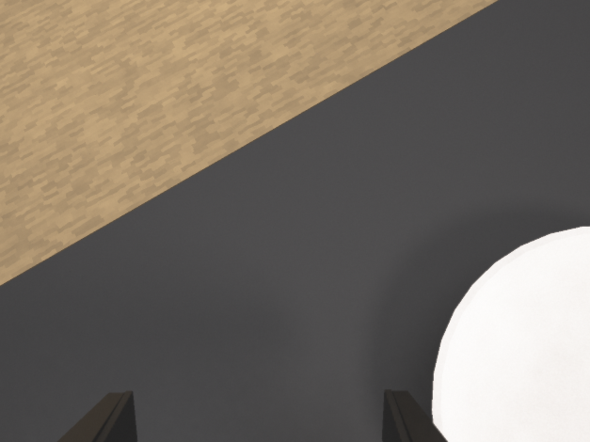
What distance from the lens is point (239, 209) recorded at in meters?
0.25

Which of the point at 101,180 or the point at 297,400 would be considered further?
the point at 101,180

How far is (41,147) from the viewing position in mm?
1246

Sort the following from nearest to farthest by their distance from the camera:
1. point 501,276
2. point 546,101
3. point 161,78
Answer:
point 501,276
point 546,101
point 161,78

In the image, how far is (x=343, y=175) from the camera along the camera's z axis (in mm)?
247

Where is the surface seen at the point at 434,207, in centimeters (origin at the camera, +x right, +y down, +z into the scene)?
(6.9, -0.7, 23.5)

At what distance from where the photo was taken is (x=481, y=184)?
0.24m

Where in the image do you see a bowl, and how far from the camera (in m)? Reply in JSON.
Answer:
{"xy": [546, 365], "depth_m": 0.199}

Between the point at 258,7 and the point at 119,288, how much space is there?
4.175 ft

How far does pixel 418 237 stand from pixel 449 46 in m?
0.12

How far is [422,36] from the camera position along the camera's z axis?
1.25 meters

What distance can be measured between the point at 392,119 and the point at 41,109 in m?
1.29

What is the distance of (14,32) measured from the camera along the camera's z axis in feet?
4.63

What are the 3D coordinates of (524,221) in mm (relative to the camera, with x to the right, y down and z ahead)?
(110, 0, 227)

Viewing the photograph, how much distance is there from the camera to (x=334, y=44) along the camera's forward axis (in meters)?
1.27

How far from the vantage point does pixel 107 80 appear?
130.6 centimetres

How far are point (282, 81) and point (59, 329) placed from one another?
1.09 m

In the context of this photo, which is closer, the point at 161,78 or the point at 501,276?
the point at 501,276
